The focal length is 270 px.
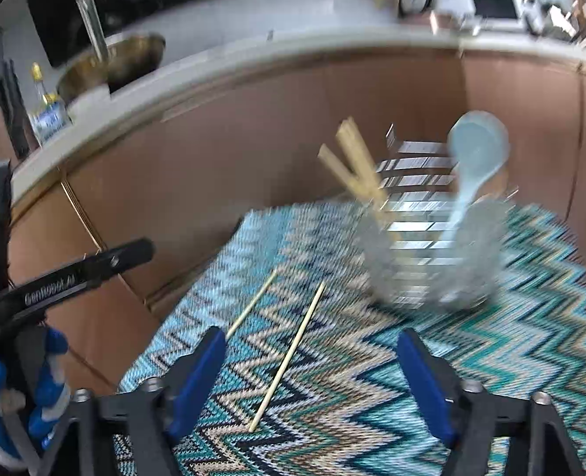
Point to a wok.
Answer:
[113,62]

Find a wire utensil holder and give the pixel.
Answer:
[428,246]

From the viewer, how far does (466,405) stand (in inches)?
2.21

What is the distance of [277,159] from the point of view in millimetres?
540

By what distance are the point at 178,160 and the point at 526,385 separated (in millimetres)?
578

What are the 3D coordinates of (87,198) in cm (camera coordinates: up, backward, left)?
(7.9, -38.1, 37.4)

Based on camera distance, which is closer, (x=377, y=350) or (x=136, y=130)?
(x=377, y=350)

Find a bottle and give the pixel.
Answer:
(44,109)

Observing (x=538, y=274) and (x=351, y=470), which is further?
(x=538, y=274)

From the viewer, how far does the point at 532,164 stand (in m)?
0.616

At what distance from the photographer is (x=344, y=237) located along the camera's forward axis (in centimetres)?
39.7

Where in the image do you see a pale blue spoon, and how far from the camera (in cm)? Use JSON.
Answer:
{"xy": [475, 153], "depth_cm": 17.1}

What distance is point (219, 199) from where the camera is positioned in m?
0.515

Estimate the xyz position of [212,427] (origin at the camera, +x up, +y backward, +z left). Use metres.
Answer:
(-0.185, -0.211, 0.085)

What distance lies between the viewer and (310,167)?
0.582m

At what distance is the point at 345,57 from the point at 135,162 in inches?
19.13

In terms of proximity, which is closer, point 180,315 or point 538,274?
point 538,274

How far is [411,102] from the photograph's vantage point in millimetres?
637

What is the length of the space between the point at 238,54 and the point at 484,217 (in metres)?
0.471

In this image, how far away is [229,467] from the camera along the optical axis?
6.77 inches

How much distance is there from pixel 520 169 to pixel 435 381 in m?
1.001
